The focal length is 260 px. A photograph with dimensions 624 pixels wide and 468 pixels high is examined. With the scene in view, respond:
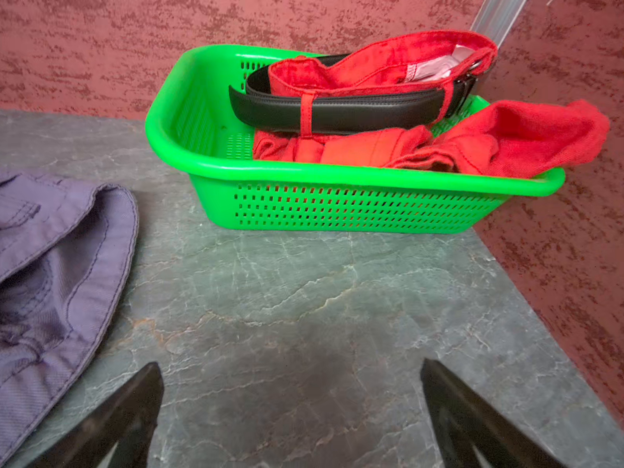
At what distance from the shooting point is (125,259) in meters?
0.211

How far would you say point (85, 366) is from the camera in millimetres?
162

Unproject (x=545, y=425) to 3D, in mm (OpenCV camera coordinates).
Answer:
(162, 125, 200)

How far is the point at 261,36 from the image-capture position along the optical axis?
345 millimetres

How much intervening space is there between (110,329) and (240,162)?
15.1 centimetres

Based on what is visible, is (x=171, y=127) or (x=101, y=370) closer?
(x=101, y=370)

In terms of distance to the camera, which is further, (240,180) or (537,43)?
(537,43)

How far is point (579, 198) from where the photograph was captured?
27.3cm

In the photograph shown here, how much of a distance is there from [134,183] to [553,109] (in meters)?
0.413

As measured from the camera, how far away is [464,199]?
0.255 metres

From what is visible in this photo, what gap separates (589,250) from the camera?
0.266 m

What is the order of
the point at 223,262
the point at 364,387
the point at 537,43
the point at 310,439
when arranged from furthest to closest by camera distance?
the point at 537,43
the point at 223,262
the point at 364,387
the point at 310,439

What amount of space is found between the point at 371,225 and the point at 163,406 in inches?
8.92

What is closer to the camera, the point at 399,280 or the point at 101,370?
the point at 101,370

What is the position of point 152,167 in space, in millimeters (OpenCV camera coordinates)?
(-197, -76, 307)

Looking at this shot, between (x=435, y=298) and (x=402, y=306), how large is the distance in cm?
3.7

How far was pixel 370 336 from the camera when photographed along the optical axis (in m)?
0.218

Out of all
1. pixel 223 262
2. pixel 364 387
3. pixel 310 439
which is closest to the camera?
pixel 310 439

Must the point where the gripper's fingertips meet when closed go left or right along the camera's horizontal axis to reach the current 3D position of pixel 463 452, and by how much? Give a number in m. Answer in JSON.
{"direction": "right", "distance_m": 0.052}

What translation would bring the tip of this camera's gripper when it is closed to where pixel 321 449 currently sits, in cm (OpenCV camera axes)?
(1.3, 7.4, 6.8)

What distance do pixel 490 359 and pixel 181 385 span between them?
0.778 feet

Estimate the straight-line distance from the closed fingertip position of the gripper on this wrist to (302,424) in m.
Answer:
0.098

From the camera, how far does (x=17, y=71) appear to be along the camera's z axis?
311 mm

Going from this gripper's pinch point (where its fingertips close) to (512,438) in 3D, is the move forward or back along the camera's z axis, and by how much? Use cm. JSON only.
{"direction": "back", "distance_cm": 2.9}

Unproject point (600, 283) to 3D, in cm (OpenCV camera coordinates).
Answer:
(25.8, 4.1, 25.8)

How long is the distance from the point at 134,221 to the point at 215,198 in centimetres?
8.7

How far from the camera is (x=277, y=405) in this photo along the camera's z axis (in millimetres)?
174
